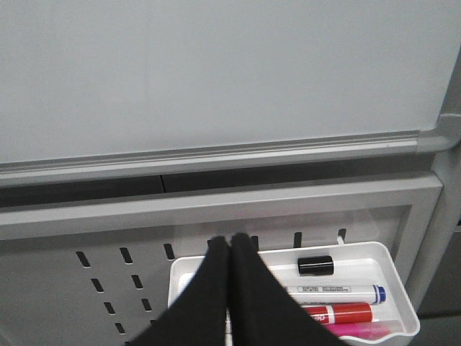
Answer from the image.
[INFO] the black cap width estimate: 2.0 centimeters
[INFO] the black cap actual length: 3.7 centimeters
[INFO] the black cap camera depth: 36.2 centimeters
[INFO] the white tray located at [389, 263] / the black cap located at [316, 266] distance: 7.4 centimeters
